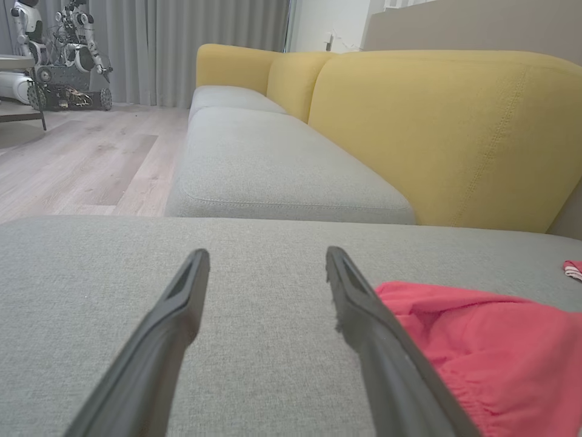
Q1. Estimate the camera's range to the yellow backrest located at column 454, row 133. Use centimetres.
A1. 67.9

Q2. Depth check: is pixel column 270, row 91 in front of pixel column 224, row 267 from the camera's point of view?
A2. no

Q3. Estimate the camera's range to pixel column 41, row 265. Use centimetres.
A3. 27.6

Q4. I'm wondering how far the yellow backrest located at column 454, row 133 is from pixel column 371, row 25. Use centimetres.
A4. 129.1

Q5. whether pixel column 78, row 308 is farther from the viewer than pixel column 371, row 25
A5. no

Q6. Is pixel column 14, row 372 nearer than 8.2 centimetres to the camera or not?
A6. no

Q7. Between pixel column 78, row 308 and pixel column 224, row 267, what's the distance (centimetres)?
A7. 13.8

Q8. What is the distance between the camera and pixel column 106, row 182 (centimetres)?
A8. 132.5

